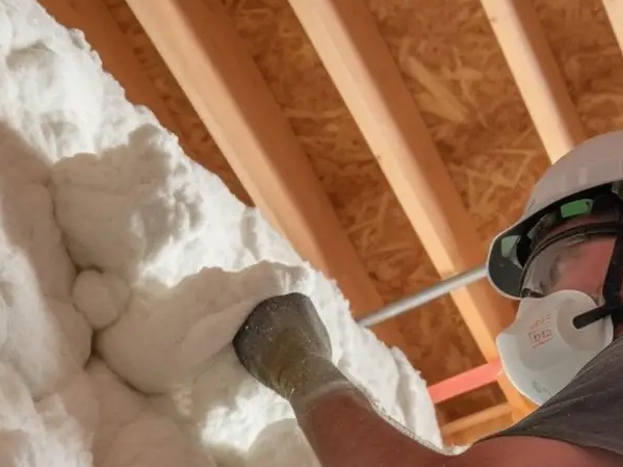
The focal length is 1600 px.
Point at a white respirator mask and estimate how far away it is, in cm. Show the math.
Location: (551, 343)
Endpoints: (511, 381), (595, 302)
Span in pixels = sqrt((595 - 511)^2 + (381 - 302)^2) = 115 px
Physical span: about 12.4 cm
Depth = focal length * physical span / span in pixels = 1600 * 12.4 / 115 = 172.5 cm
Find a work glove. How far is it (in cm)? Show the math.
Location: (287, 347)
Endpoints: (258, 305), (317, 391)
Span in pixels = sqrt((317 - 258)^2 + (391 - 305)^2) = 104 px
Physical span: about 11.1 cm
Depth = focal length * physical span / span in pixels = 1600 * 11.1 / 104 = 170.8 cm
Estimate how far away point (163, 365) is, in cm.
173.5
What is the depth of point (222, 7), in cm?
251.6
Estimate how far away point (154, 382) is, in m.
1.755
